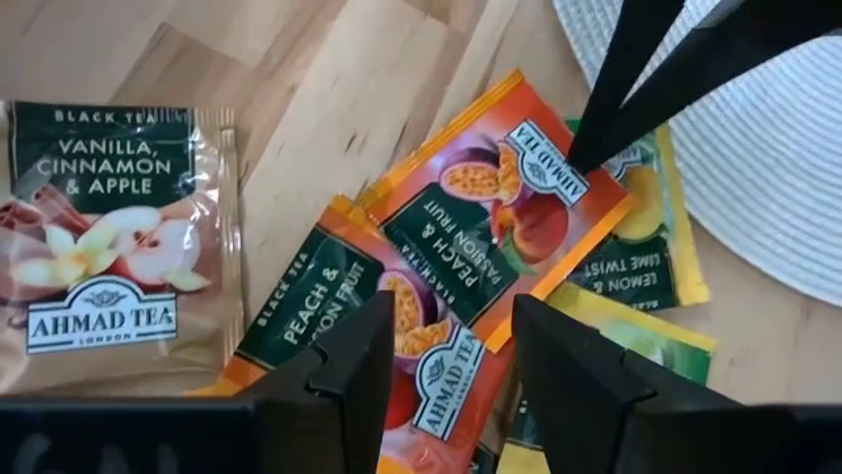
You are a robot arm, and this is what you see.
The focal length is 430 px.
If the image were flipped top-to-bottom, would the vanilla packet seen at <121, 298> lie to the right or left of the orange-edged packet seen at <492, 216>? left
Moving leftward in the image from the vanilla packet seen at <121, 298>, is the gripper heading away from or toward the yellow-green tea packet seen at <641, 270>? away from
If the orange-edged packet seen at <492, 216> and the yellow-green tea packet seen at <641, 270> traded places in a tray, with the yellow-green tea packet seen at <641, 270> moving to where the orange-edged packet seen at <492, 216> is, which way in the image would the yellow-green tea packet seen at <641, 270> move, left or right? left
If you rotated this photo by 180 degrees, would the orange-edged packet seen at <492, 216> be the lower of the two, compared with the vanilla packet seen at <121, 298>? yes
